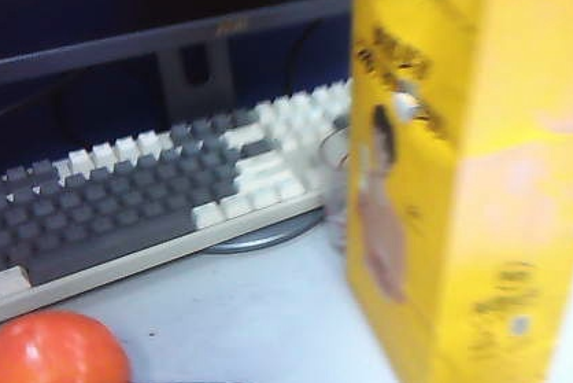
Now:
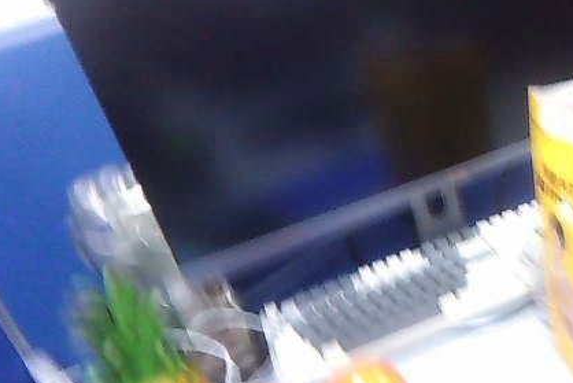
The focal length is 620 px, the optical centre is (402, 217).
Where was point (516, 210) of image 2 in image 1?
[312, 93]
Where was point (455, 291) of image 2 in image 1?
[220, 201]
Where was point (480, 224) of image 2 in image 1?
[261, 107]
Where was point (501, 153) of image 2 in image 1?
[297, 8]
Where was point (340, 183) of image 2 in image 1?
[25, 8]
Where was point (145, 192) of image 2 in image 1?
out of view
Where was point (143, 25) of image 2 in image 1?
out of view
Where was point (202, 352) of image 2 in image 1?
out of view
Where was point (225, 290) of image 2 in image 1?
out of view
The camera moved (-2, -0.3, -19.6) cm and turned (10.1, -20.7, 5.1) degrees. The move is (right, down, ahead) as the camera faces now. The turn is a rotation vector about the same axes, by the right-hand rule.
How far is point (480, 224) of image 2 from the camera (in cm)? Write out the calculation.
In image 1: (261, 107)
Lens distortion: small
Corrected for the turn = (261, 107) rotated by (-10.1, 20.7, -5.1) degrees = (484, 222)
Parallax in x = 484 - 480 = 4 px, too small to triangulate
Depth by eye ≈ 82.0 cm
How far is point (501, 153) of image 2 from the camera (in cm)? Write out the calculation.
In image 1: (297, 8)
Lens distortion: small
Corrected for the turn = (297, 8) rotated by (-10.1, 20.7, -5.1) degrees = (511, 125)
Parallax in y = 125 - 153 = -28 px
Pixels from centre = 125 - 217 = -92 px
Depth = (focal length × move down - pixels from centre × move ahead) / parallax = (620 × (-0.3) - (-92) × (-19.6)) / (-28) = (-186 - 1803.2) / (-28) = -1989.2 / (-28) = 71.0 cm
